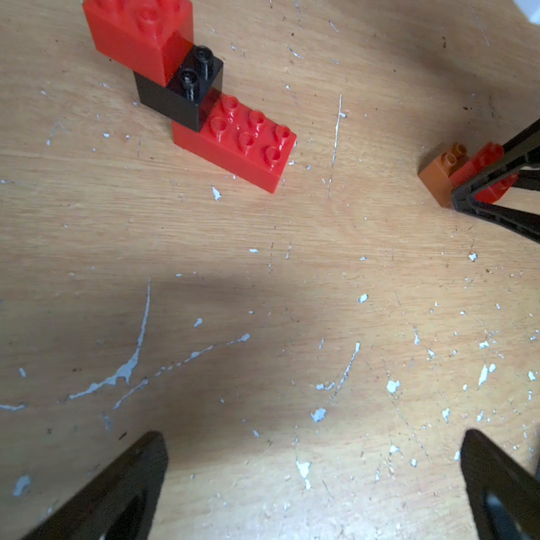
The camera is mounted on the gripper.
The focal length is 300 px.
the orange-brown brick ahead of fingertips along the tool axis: 16.6 centimetres
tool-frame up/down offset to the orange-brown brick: up 4.8 centimetres
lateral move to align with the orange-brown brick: right 9.5 centimetres
